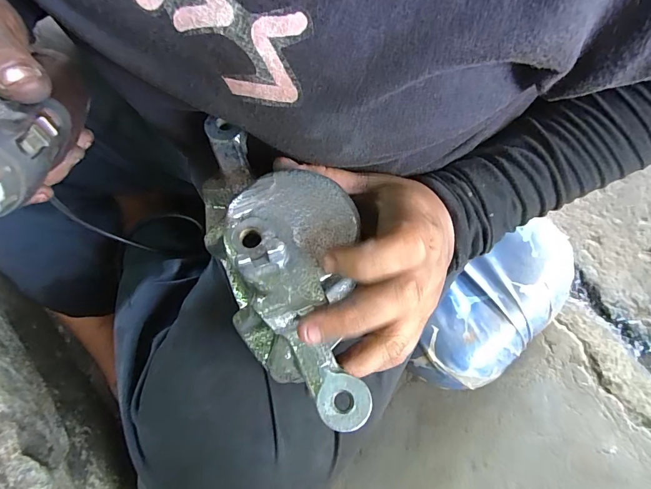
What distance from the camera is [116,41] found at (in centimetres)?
17.3

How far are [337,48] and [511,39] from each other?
0.057m

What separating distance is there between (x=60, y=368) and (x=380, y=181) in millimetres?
468

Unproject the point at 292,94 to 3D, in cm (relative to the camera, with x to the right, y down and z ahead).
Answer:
(-1.3, -6.0, 15.1)

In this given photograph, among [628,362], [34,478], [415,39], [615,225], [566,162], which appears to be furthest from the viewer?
[615,225]

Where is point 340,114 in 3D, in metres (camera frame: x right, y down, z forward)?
(0.006, -0.053, 0.154)

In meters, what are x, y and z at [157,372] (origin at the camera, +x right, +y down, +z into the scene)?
(-0.122, 0.093, 0.274)

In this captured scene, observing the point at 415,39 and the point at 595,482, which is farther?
the point at 595,482

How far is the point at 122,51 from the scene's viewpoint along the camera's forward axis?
0.575 ft

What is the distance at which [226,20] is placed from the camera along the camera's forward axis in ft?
0.456

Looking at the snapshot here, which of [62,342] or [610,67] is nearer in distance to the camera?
[610,67]

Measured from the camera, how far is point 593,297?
50.9cm

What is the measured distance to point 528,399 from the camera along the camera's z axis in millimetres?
463

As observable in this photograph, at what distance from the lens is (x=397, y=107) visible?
15.3 cm

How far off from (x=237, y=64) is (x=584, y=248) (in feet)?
1.811

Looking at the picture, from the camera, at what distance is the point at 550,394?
1.520 ft

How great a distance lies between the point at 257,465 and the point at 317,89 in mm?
222

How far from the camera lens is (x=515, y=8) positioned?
115mm

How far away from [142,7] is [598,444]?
58.9 centimetres

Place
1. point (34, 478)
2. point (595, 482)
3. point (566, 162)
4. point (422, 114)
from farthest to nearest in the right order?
point (595, 482)
point (34, 478)
point (566, 162)
point (422, 114)

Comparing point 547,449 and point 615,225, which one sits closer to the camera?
point 547,449

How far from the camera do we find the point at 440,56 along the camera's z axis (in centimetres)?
12.7

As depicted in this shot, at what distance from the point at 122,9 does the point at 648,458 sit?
637mm
